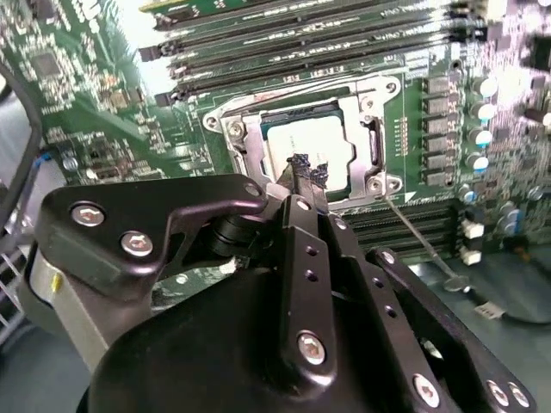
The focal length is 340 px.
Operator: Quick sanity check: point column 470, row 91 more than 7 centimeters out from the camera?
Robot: yes
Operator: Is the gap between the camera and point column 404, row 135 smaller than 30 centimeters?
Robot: yes
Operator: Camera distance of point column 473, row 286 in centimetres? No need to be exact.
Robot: 20
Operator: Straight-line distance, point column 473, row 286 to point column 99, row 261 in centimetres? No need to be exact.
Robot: 21
